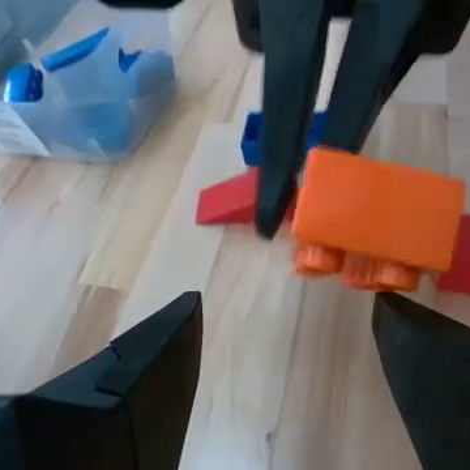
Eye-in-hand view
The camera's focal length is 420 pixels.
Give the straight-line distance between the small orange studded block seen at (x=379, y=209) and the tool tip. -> 39 mm in a straight line.
